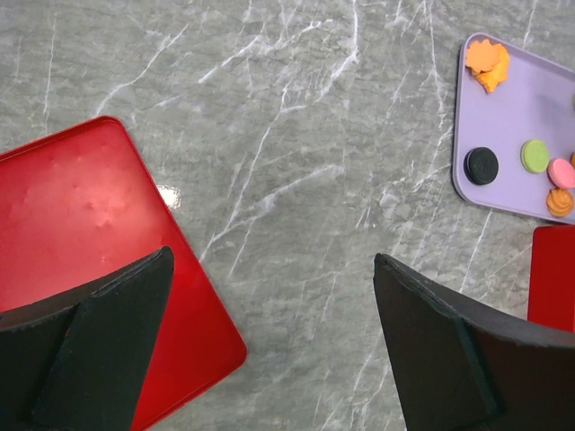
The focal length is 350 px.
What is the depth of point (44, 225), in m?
0.281
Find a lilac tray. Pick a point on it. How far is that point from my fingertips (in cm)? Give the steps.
Where the fingertips would meet: at (272, 259), depth: about 14.9 cm
Lilac tray: at (530, 107), depth: about 47.3 cm
Ahead = object depth - fingertip depth = 47.3 - 14.9 = 32.4 cm
Right of the fingertips: about 33.8 cm
Down from the fingertips: about -16.8 cm
Total distance = sqrt(ahead^2 + right^2 + down^2) = sqrt(32.4^2 + 33.8^2 + (-16.8)^2) = 49.7 cm
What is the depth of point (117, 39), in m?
0.310
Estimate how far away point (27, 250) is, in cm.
27.5
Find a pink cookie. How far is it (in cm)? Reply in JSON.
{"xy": [561, 171], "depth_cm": 46.7}
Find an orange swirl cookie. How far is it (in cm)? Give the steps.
Location: (560, 199)
Opposite edges: (560, 189), (560, 216)
Size in pixels = 216 - 189 = 27 px
Real size: about 3.7 cm
Depth = focal length * real size / size in pixels = 350 * 3.7 / 27 = 48.0 cm
